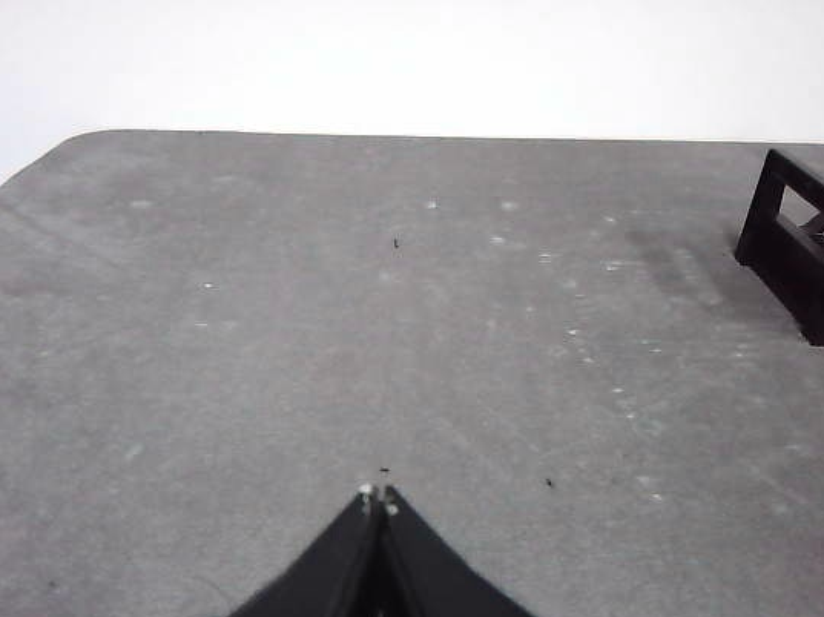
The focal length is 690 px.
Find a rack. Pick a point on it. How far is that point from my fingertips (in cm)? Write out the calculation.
Where the fingertips would meet: pixel (377, 510), depth ≈ 13.3 cm
Rack: pixel (804, 244), depth ≈ 43.1 cm
Forward = object depth - fingertip depth = 43.1 - 13.3 = 29.8 cm
Right of the fingertips ≈ 26.2 cm
Down from the fingertips ≈ -10.4 cm
Distance = sqrt(forward^2 + right^2 + down^2) = sqrt(29.8^2 + 26.2^2 + (-10.4)^2) = 41.0 cm
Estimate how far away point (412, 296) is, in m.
0.45
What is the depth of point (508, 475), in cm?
31.2
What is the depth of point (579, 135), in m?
0.75
